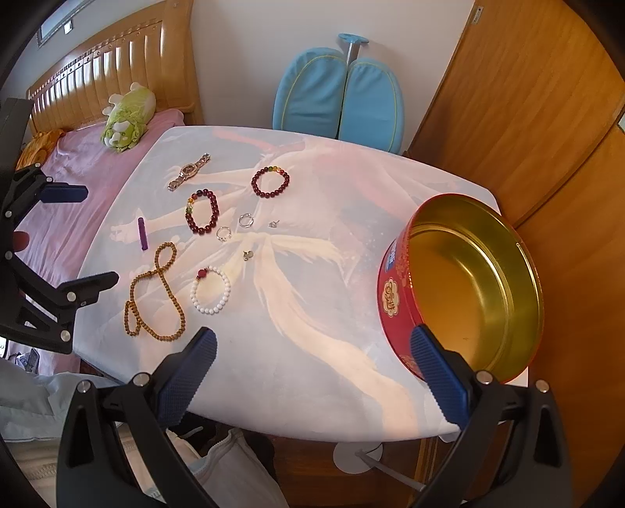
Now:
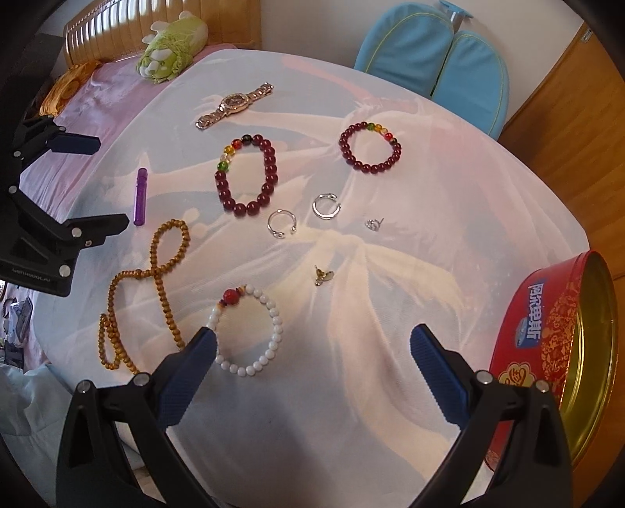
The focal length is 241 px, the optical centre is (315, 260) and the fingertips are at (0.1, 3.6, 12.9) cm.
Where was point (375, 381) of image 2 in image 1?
[288, 308]
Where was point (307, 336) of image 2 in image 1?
[243, 287]
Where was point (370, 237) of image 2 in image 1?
[272, 231]
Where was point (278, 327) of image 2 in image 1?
[228, 284]
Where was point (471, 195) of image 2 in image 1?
[344, 192]
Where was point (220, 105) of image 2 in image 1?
[180, 173]
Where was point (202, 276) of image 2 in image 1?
[185, 268]
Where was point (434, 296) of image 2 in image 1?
[318, 255]
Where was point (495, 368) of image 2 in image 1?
[379, 290]
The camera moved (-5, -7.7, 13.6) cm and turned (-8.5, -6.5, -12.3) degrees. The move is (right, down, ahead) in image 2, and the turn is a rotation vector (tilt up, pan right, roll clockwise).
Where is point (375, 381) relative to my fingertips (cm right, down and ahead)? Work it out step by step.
In image 1: (288, 308)
Lens distortion: too large to triangulate
Estimated depth ≈ 15.0 cm
Right of the camera ≈ 4.2 cm
Down from the camera ≈ 8.5 cm
Offset = (right, down, depth) - fingertips = (4.2, 8.5, 15.0) - (0.1, 3.6, 12.9) = (4.1, 4.9, 2.1) cm
Between the fingers? no
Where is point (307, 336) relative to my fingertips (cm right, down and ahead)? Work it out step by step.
In image 1: (243, 287)
Lens distortion: small
With the camera's turn undone = (243, 287) rotated by (8.5, 6.5, 12.3) degrees = (272, 239)
Shift in y = 239 - 336 = -97 px
Pixels from centre = 239 - 260 = -21 px
Depth = (focal length · move down - pixels from centre · move ahead) / shift = (241 · (-7.7) - (-21) · 13.6) / (-97) = (-1855.7 - (-285.6)) / (-97) = -1570.1 / (-97) = 16.2 cm
Right of the camera ≈ -0.6 cm
Down from the camera ≈ 5.3 cm
Offset = (right, down, depth) - fingertips = (-0.6, 5.3, 16.2) - (0.1, 3.6, 12.9) = (-0.7, 1.7, 3.3) cm
Between the fingers? no
